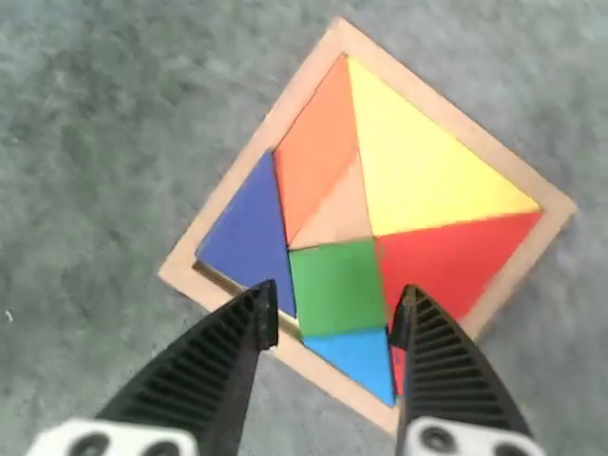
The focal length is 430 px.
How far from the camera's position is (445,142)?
6.53 inches

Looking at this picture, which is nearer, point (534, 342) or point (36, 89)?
point (36, 89)

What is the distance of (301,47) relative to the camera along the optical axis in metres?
0.168

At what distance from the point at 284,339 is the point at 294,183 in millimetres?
62

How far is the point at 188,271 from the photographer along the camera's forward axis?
0.549 feet

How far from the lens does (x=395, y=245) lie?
16.9 centimetres

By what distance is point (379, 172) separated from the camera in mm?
166

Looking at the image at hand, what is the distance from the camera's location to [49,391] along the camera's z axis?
17.7 cm

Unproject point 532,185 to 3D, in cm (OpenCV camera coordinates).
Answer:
(8.7, -1.7, 17.0)

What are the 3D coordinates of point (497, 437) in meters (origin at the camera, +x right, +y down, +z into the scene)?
(0.032, 0.036, 0.074)

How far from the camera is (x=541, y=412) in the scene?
0.189m

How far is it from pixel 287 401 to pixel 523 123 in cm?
15.2

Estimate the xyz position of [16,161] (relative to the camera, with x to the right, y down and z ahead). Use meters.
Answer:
(-0.116, -0.026, 0.168)

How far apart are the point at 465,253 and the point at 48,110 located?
0.172 meters

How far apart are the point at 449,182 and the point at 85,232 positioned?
0.145 m

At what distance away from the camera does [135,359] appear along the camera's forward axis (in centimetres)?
17.7

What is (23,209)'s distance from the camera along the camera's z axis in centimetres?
17.0

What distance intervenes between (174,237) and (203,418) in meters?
0.104

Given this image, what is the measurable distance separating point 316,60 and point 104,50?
0.082m
